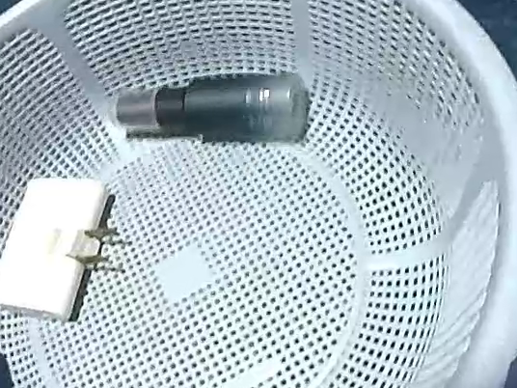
Poking the pale blue perforated basket located at 507,120 so it moves toward the image's vertical centre line: right or left side? right
If air were blown at the white plug adapter from the outside inward toward the photo's middle, which way would the white plug adapter be pushed, left or right? right
Which way, leftward or rightward in the camera's view, must the white plug adapter be slid to knock into the dark spray bottle located at 216,107? rightward
